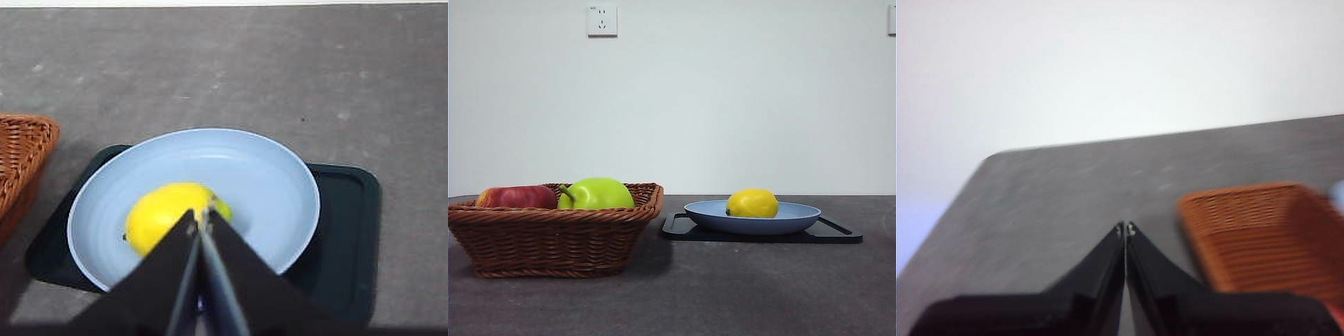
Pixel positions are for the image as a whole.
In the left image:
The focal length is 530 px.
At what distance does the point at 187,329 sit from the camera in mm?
109

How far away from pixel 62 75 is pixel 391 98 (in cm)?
40.0

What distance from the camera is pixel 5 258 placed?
436 millimetres

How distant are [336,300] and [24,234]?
263mm

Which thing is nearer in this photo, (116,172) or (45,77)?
(116,172)

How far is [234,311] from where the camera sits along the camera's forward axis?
8.8 cm

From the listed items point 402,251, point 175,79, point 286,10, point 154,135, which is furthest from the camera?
point 286,10

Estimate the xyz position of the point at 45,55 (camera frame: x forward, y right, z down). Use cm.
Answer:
(71.4, -24.7, -15.6)

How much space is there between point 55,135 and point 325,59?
1.091 ft

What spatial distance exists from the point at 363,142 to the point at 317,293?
0.586 feet

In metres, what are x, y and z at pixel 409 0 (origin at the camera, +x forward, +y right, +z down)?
(0.714, 0.251, -0.228)

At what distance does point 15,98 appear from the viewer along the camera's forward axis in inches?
24.89

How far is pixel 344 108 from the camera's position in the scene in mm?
546

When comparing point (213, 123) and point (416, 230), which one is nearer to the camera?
point (416, 230)

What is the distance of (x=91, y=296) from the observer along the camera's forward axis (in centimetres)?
39.9

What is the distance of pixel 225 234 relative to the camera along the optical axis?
114 millimetres

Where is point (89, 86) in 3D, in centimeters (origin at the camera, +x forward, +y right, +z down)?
(63.6, -16.5, -10.0)

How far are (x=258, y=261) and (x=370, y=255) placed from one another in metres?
0.310

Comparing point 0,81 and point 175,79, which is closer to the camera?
point 175,79

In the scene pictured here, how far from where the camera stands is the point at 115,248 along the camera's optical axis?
0.415 meters

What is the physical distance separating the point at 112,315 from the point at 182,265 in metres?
0.021

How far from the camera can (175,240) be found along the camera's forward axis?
0.111 meters

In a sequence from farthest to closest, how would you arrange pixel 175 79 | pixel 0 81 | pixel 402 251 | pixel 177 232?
1. pixel 0 81
2. pixel 175 79
3. pixel 402 251
4. pixel 177 232
